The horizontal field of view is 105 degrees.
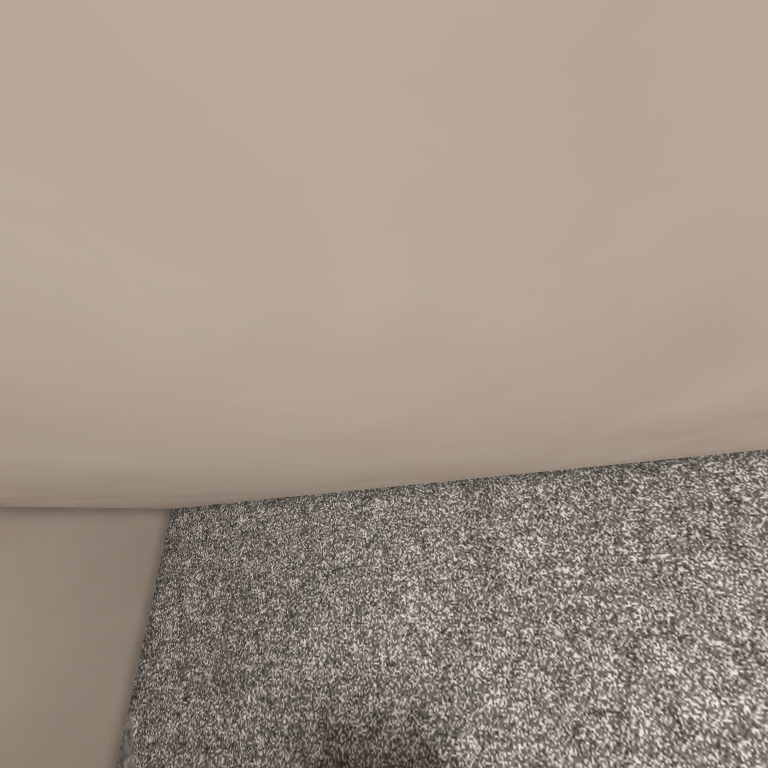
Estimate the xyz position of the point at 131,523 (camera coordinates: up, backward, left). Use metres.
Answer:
(-0.447, -0.939, 0.809)

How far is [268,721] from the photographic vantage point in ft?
2.475

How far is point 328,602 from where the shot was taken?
825 millimetres

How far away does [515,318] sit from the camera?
0.490 feet

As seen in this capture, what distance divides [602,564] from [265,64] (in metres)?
0.986

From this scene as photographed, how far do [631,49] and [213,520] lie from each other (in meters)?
1.269

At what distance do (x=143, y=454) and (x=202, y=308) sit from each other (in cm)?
31.8

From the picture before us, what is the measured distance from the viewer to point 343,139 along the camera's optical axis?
74mm

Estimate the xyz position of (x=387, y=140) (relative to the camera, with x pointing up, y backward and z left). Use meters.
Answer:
(0.062, -0.075, -0.001)

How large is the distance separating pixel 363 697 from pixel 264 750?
0.287m

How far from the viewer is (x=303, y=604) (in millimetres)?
839

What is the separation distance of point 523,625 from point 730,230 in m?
0.891

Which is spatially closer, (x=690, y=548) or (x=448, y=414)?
(x=448, y=414)

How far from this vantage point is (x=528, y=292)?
0.433 feet

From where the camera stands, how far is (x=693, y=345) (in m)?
0.190

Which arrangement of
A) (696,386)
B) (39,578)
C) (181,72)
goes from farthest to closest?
(39,578), (696,386), (181,72)

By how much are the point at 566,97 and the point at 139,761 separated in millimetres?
1486

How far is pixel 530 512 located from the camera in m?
0.785

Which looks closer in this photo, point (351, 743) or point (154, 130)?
point (154, 130)

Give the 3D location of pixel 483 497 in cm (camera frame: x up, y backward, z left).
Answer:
(-32.0, -82.7, -28.1)

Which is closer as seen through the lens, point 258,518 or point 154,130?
point 154,130

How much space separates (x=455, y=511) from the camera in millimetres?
832

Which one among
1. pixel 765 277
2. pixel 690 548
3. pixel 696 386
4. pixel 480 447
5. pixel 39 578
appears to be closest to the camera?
pixel 765 277
